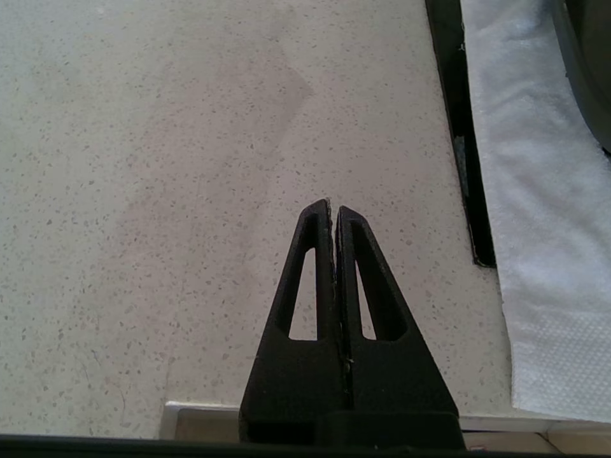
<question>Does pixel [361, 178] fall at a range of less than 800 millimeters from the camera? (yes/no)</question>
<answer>yes</answer>
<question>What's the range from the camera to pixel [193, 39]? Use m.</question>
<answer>roughly 0.43 meters</answer>
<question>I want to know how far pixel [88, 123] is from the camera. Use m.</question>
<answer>roughly 0.37 meters</answer>
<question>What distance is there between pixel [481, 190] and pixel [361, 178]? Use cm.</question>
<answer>roughly 10 centimeters</answer>
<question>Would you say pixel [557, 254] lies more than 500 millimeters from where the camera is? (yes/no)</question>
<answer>no</answer>
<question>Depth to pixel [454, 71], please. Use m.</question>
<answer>roughly 0.40 meters</answer>
